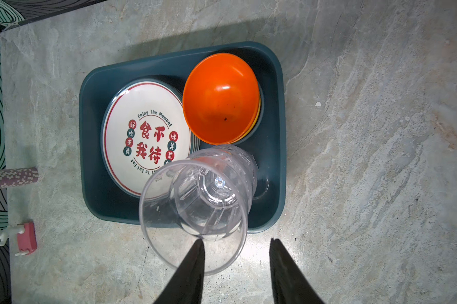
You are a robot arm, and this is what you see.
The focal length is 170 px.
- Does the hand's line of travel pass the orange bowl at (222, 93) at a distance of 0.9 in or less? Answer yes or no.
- no
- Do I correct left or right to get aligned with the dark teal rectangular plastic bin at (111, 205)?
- left
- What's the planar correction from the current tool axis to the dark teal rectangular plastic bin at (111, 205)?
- 0.233 m to the left, then 0.145 m down
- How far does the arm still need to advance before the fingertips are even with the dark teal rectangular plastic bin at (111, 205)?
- ~0.186 m
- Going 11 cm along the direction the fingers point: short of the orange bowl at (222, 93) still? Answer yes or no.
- yes
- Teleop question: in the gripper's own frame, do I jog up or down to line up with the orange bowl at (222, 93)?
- up
